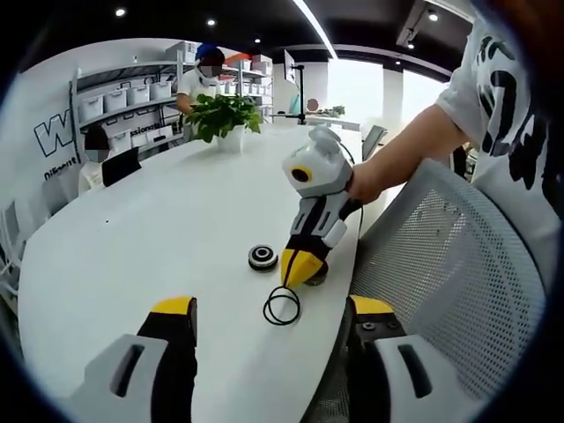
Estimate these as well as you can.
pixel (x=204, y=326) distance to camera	7.3in
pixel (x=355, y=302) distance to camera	3.7in
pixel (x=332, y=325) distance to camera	7.4in
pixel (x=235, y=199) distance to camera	17.4in
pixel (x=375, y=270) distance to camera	10.0in
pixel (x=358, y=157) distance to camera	29.8in
